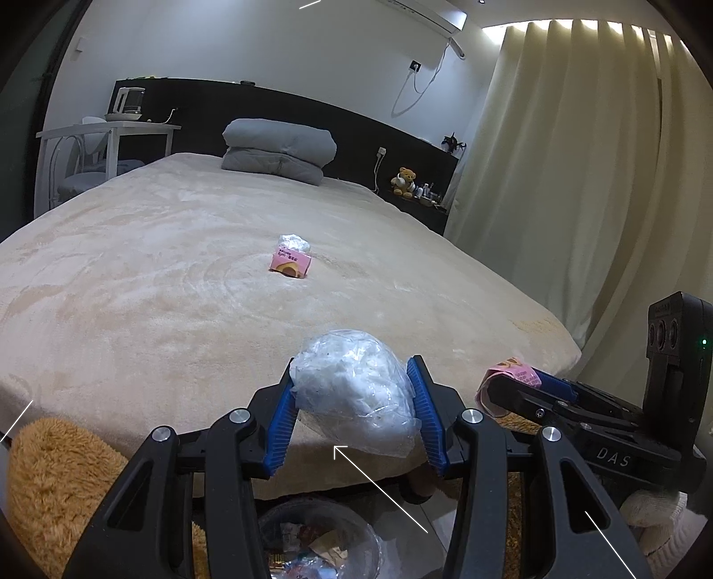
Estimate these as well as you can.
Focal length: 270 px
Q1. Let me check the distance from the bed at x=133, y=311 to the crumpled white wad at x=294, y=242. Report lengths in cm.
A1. Around 31.0 centimetres.

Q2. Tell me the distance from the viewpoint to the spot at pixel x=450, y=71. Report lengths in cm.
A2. 180.2 centimetres from the camera.

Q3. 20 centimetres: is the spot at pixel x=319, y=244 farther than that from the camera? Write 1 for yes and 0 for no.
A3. 1

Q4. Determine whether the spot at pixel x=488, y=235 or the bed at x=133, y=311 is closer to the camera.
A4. Going with the bed at x=133, y=311.

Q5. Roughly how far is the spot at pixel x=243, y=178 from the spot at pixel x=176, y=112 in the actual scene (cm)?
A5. ~107.3 centimetres

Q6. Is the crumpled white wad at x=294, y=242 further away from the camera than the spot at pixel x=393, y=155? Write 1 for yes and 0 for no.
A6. 0

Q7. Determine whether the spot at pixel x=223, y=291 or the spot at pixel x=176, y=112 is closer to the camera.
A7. The spot at pixel x=223, y=291 is nearer the lens.

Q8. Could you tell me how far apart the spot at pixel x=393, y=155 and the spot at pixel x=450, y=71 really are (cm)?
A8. About 110.4 centimetres apart.

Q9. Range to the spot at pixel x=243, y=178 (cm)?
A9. The depth is 114.8 centimetres.

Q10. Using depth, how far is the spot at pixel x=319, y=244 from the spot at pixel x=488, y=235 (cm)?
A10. Estimated: 159.0 centimetres.

